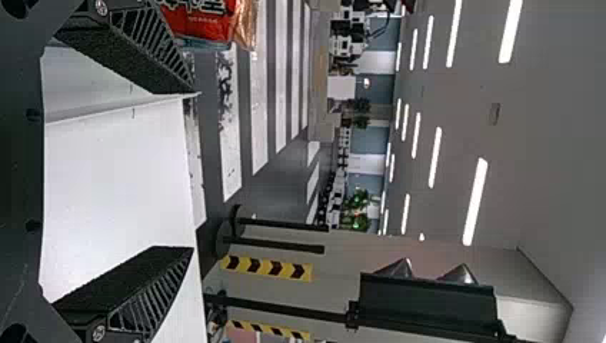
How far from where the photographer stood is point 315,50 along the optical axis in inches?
258.95

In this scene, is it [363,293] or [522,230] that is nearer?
[363,293]

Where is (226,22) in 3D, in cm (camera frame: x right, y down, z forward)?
(-9.0, -17.3, 36.1)

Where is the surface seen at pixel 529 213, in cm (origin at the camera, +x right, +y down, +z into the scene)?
(208.0, 40.2, 282.2)

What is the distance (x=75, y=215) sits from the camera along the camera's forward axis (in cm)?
39.3

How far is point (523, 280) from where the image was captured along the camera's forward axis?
8.085 ft

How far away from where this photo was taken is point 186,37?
0.345 meters

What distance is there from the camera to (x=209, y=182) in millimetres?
2363

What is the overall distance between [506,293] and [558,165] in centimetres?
111.6

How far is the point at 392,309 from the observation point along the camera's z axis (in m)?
1.704

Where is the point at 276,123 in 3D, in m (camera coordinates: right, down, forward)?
(-0.351, -0.615, 4.112)

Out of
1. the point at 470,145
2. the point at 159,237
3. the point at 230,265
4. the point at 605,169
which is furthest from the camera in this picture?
the point at 470,145

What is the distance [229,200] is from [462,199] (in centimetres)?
352.0

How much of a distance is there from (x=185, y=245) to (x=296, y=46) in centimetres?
472.0

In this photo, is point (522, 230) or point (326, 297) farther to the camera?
point (522, 230)

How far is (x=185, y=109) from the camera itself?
1.957m

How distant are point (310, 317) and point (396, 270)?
581mm

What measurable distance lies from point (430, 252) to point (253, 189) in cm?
189.8

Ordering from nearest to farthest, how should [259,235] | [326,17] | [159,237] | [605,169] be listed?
[159,237]
[605,169]
[259,235]
[326,17]

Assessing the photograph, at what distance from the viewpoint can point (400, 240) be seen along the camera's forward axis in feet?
10.052

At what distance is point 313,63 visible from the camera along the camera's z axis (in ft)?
21.378

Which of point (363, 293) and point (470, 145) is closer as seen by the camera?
point (363, 293)

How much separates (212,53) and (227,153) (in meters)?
0.826
